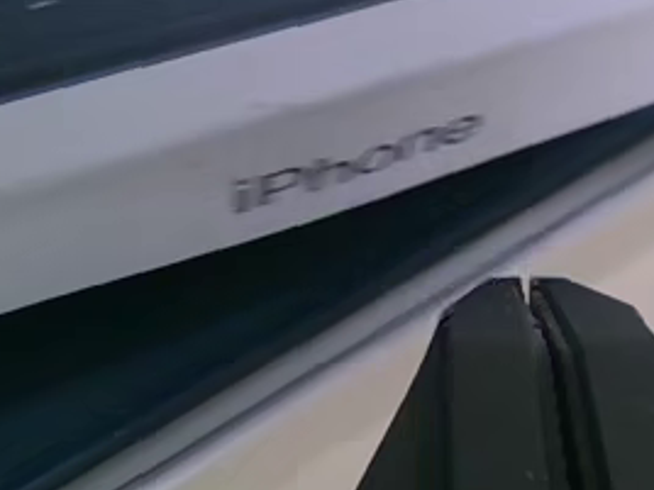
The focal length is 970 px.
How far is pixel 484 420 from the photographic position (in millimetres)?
70

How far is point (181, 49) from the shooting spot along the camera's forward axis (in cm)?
9.6

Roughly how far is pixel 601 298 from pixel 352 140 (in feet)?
0.119

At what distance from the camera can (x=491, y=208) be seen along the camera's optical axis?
134 mm

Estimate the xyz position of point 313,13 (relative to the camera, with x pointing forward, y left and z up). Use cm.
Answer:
(10.0, 0.1, 2.4)

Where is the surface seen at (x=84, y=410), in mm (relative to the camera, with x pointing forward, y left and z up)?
(117, 28, -19)

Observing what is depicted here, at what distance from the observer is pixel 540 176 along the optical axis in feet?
0.454

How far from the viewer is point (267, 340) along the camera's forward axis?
12.3cm

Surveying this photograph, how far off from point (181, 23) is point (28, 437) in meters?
0.052

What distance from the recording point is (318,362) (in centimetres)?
12.4

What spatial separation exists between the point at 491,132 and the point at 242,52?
3.8 centimetres

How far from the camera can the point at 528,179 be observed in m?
0.138

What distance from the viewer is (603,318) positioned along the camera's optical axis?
3.15 inches

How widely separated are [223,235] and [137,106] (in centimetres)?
2.3

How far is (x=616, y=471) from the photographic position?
6.4 centimetres

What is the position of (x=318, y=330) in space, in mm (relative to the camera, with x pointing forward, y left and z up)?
(125, 1, -11)
